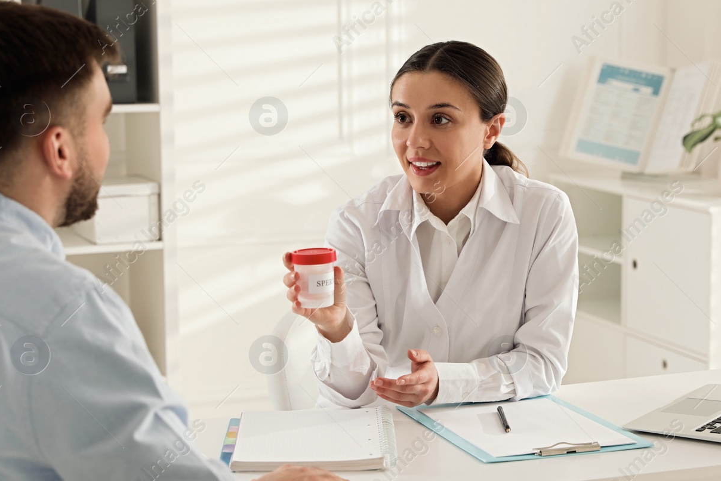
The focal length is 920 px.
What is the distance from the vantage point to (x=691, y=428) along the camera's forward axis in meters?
1.69

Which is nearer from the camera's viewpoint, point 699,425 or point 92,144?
point 92,144

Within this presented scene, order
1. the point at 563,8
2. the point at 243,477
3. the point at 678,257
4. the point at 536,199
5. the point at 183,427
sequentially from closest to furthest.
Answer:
the point at 183,427
the point at 243,477
the point at 536,199
the point at 678,257
the point at 563,8

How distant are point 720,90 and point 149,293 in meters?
2.65

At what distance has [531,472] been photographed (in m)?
1.51

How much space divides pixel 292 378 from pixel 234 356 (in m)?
1.73

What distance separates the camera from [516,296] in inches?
83.9

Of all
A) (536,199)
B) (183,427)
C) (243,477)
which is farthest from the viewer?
(536,199)

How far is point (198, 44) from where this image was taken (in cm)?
365

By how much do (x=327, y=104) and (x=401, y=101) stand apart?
168 cm

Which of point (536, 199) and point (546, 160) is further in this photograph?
point (546, 160)

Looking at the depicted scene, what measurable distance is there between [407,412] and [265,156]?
2118 millimetres

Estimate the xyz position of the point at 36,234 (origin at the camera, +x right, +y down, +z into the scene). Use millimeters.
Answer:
(-413, -7, 1183)

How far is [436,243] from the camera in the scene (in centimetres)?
221

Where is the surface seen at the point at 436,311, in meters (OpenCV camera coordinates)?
(0.18, 0.16, 2.13)

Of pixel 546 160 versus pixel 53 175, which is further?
pixel 546 160

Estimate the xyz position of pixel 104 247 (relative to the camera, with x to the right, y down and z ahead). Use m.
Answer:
(-0.84, 0.02, 3.03)

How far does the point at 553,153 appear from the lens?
4184mm

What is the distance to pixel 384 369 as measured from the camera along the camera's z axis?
2.07m

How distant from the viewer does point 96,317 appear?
107cm

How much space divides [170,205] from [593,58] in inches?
80.3

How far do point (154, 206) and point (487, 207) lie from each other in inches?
53.7

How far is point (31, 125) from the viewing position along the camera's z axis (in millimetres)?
1161
